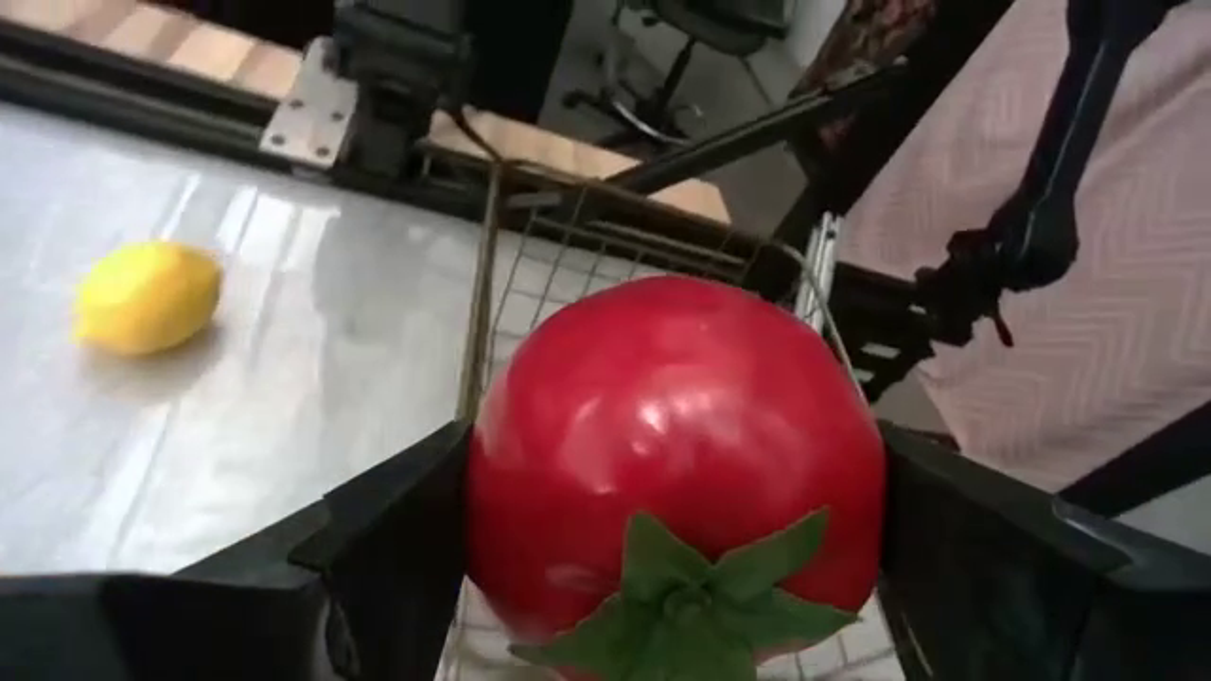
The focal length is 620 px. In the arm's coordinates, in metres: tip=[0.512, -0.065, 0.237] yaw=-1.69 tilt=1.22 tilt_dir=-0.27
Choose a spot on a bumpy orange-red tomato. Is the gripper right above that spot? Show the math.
Bumpy orange-red tomato: pixel (674, 409)
Going straight down, the gripper lands at: (667, 454)
Gap right in the picture ≈ -0.011 m
Gap up in the picture ≈ -0.013 m, ignoring height (the point only appears above the landing spot because of the viewpoint)
Picture right, in the arm's axes = (cos(yaw), sin(yaw)) = (cos(-1.69), sin(-1.69)) = (-0.119, -0.993)
Picture up, in the arm's axes = (-sin(yaw), cos(yaw)) = (0.993, -0.119)
Move = gap right · picture right + gap up · picture up = -0.011 · (-0.119, -0.993) + (-0.013) · (0.993, -0.119) = (-0.012, 0.012) m
Target = tip + move = (0.512, -0.065) + (-0.012, 0.012) = (0.500, -0.053) m
Length of the move = √((-0.012)² + 0.012²) = 0.017 m
Lined up (within 0.02 m)? 0.017 < 0.02, so yes
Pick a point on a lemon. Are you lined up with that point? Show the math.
Lemon: pixel (148, 286)
Going straight down, the gripper lands at: (667, 454)
Gap right in the picture ≈ -0.187 m
Gap up in the picture ≈ 0.175 m
Picture right, in the arm's axes = (cos(yaw), sin(yaw)) = (cos(-1.69), sin(-1.69)) = (-0.119, -0.993)
Picture up, in the arm's axes = (-sin(yaw), cos(yaw)) = (0.993, -0.119)
Move = gap right · picture right + gap up · picture up = -0.187 · (-0.119, -0.993) + 0.175 · (0.993, -0.119) = (0.196, 0.165) m
Target = tip + move = (0.512, -0.065) + (0.196, 0.165) = (0.708, 0.100) m
Length of the move = √(0.196² + 0.165²) = 0.256 m
Lined up (within 0.02 m)? 0.256 ≥ 0.02, so no
